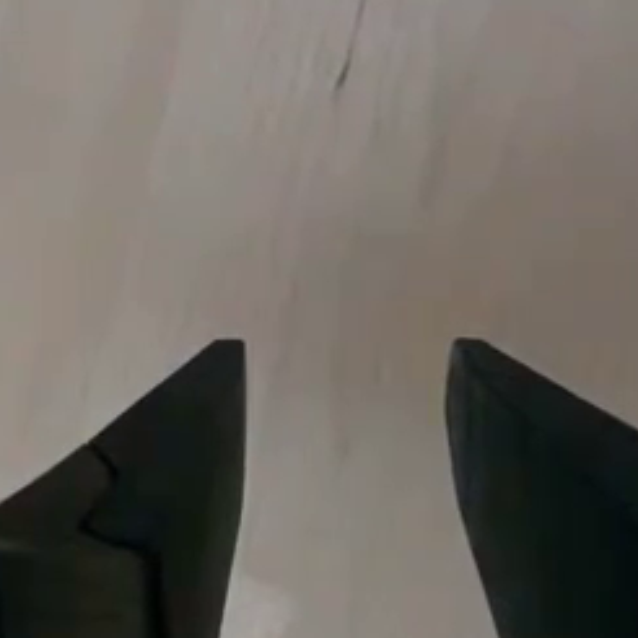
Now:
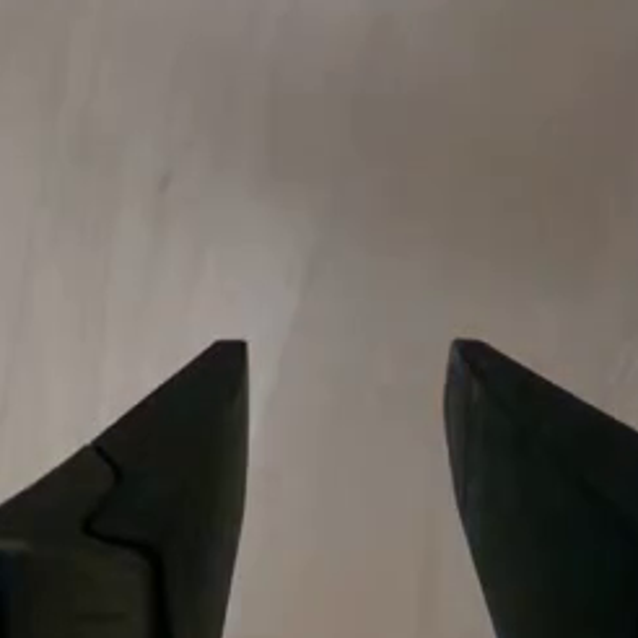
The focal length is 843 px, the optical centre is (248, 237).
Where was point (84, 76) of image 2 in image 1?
hidden
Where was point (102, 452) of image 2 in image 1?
on the gripper
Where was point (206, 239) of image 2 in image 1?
hidden
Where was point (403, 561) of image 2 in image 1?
out of view
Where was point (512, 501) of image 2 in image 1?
on the gripper
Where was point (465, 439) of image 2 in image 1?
on the gripper
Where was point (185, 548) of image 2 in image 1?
on the gripper
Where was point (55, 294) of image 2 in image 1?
out of view
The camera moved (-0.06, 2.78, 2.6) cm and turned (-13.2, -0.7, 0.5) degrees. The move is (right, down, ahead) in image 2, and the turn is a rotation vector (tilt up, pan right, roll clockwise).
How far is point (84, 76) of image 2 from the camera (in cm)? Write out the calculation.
Match in image 1: hidden, so can't triangulate
Depth by eye ≈ 13.0 cm
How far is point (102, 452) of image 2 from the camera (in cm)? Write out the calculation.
Match in image 1: it moves with the camera, so can't triangulate
Depth by eye ≈ 7.2 cm
